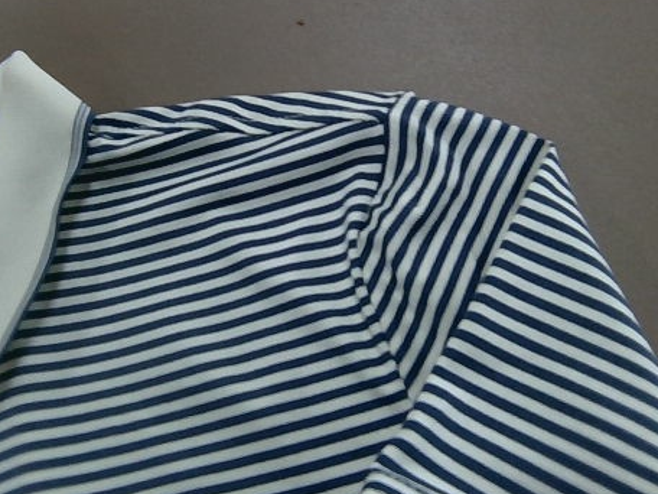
| farther object (the spot at pixel (525, 132) | the spot at pixel (605, 451)) | The spot at pixel (525, 132). |
| sensor-to-spot at pixel (328, 295) distance | 0.221 m. |
| true distance the spot at pixel (328, 295) to the spot at pixel (583, 165) | 0.096 m. |
| measured distance the spot at pixel (525, 132) to the spot at pixel (634, 103) | 0.040 m. |
| the spot at pixel (598, 152) camera distance | 0.227 m. |
| the spot at pixel (634, 103) z distance from camera | 0.231 m. |
| the spot at pixel (410, 419) observed depth | 0.188 m. |
| d(the spot at pixel (410, 419), the spot at pixel (605, 451)) | 0.050 m. |
